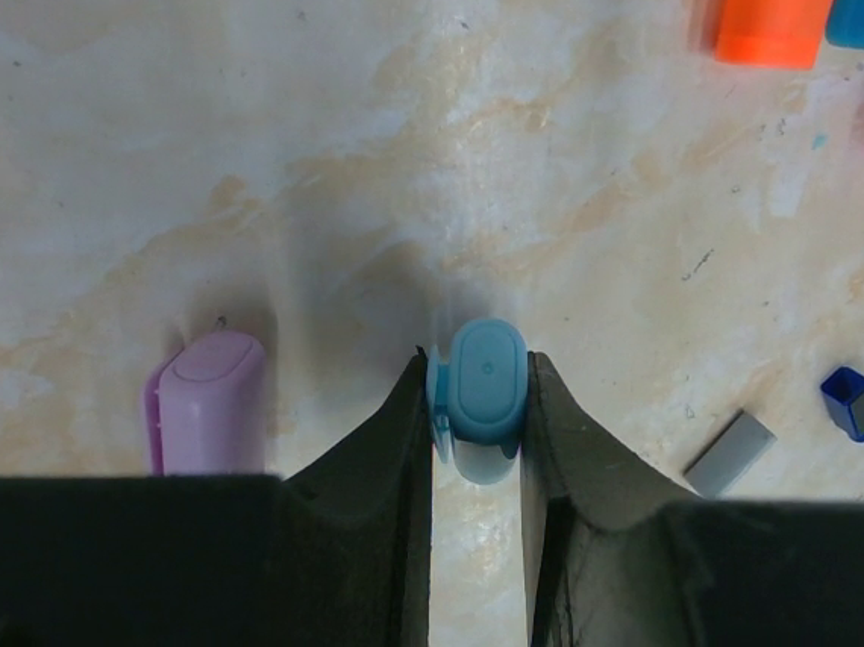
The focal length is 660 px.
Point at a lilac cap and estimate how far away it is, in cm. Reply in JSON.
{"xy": [209, 405], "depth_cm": 11.2}
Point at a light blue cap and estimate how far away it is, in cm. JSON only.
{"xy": [485, 379], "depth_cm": 11.7}
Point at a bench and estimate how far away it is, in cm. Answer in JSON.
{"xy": [134, 102], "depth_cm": 10.6}
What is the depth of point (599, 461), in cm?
8.6
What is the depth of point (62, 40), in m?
0.099
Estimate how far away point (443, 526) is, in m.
0.178
